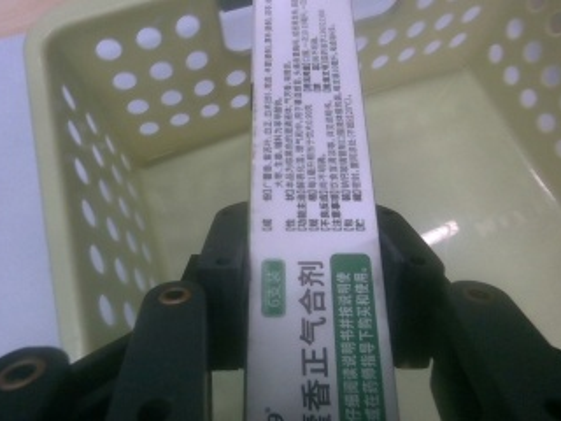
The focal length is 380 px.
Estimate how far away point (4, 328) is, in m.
0.174
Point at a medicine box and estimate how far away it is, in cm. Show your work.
Position in the image: (312, 176)
Edge pixels: (249, 210), (376, 210)
Apparent size = 376 - 249 = 127 px
Actual size ≈ 2.8 cm
Distance from the camera = focal length · actual size / apparent size = 380 · 2.8 / 127 = 8.4 cm
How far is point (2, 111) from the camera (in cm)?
21.5
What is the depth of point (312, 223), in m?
0.085
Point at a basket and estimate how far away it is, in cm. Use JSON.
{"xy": [97, 167], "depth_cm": 14.0}
